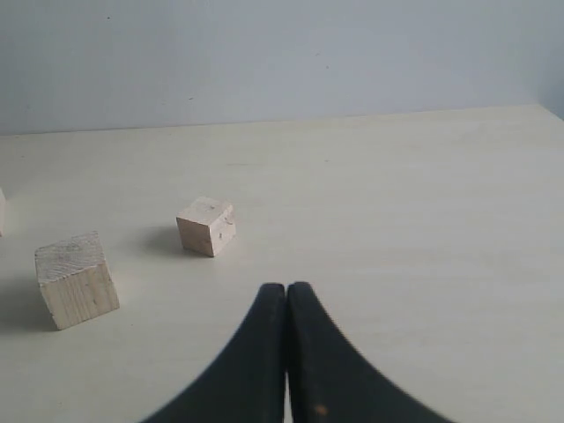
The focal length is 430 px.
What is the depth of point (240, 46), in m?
0.63
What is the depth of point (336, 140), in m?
0.63
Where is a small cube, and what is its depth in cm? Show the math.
Location: (207, 226)
Opposite edges: (206, 197), (206, 256)
Apparent size = 256 − 197 = 59 px
Actual size ≈ 5.7 cm
Depth = focal length × actual size ÷ apparent size = 430 × 5.7 ÷ 59 = 41.5 cm
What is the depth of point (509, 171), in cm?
53.8
